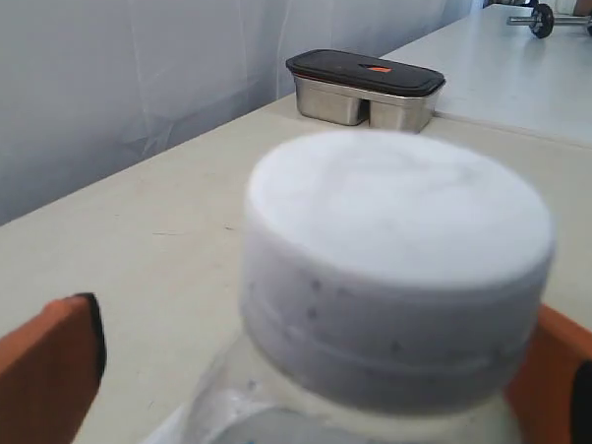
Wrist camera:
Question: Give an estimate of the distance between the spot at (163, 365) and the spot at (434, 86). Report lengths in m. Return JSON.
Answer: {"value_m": 0.546}

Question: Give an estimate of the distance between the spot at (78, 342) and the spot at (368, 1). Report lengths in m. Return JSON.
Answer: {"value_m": 1.144}

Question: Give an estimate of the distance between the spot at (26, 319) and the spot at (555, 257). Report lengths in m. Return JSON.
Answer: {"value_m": 0.450}

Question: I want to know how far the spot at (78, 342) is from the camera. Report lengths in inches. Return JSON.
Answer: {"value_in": 4.2}

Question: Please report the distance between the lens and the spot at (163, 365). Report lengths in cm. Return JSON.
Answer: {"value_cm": 33.3}

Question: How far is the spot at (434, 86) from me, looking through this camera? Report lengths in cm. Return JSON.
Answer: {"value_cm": 69.4}

